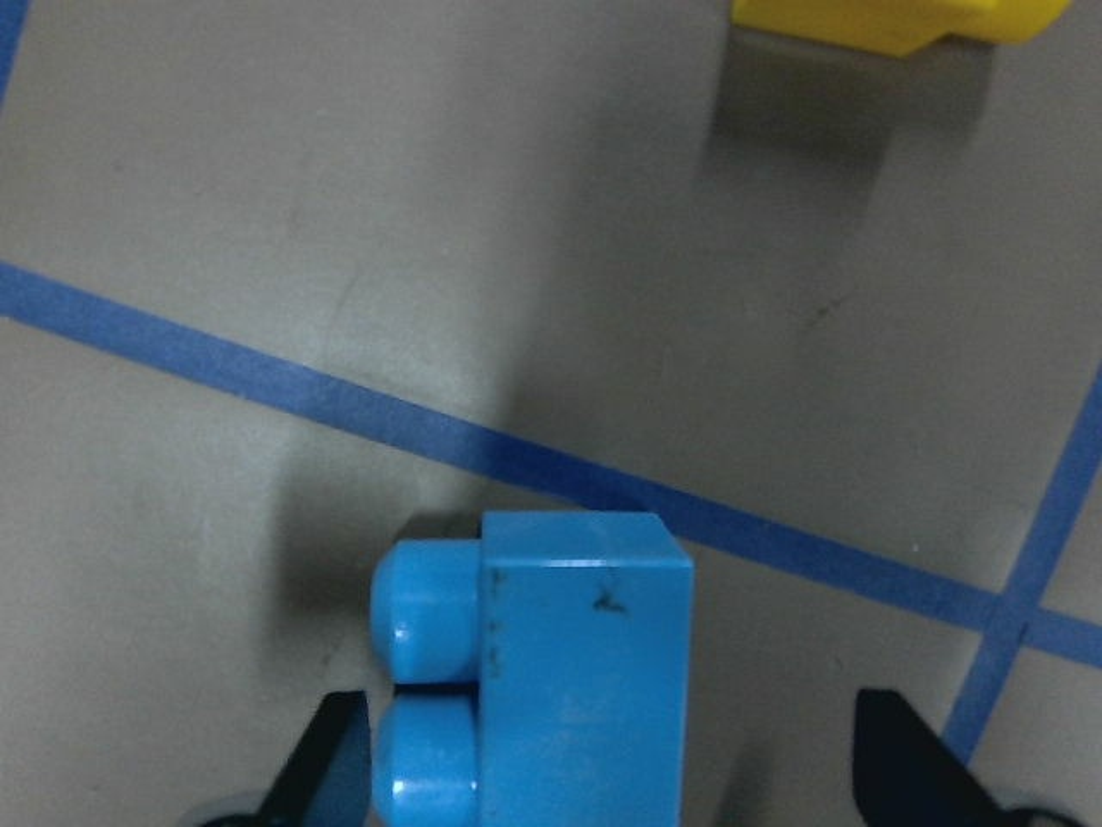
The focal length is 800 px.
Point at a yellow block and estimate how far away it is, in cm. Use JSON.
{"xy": [889, 26], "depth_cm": 14.7}
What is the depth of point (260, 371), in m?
0.161
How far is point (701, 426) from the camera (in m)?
0.172
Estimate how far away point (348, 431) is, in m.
0.165
